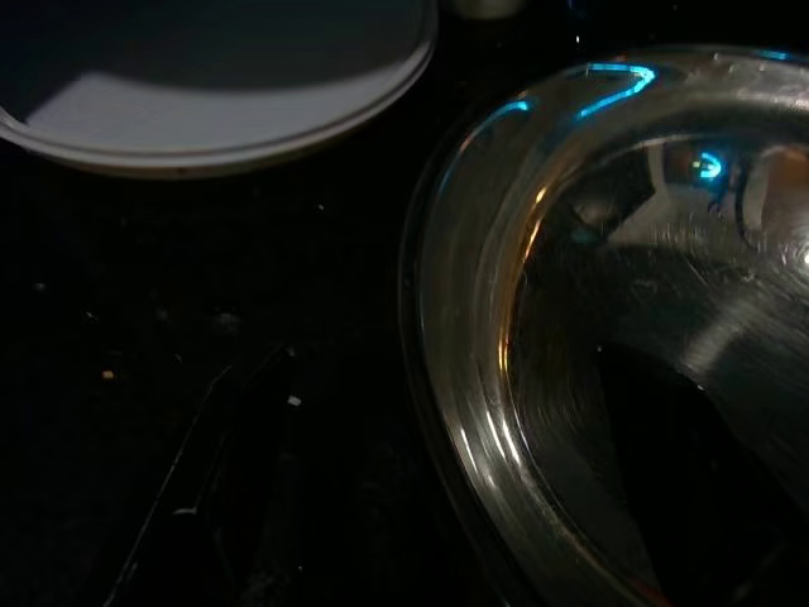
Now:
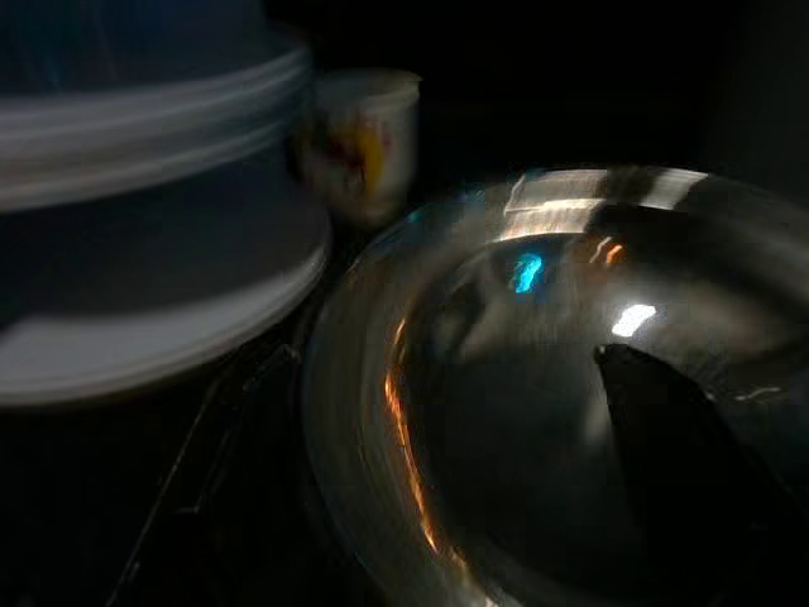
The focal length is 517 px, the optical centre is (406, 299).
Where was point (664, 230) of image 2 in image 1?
out of view
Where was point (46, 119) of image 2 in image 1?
out of view
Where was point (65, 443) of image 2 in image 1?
[135, 235]
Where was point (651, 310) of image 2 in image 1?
out of view
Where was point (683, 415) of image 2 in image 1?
on the gripper
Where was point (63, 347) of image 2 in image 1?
[132, 128]
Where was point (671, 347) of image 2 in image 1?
out of view
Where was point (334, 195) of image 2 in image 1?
out of view
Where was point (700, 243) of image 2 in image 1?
out of view
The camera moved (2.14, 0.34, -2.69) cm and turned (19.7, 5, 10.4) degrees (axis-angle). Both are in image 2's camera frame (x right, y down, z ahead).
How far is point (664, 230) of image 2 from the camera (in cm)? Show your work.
In image 1: out of view, so can't triangulate
Depth by eye: about 16.4 cm
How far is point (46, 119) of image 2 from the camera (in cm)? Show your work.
In image 1: out of view, so can't triangulate
Depth by eye: about 16.4 cm
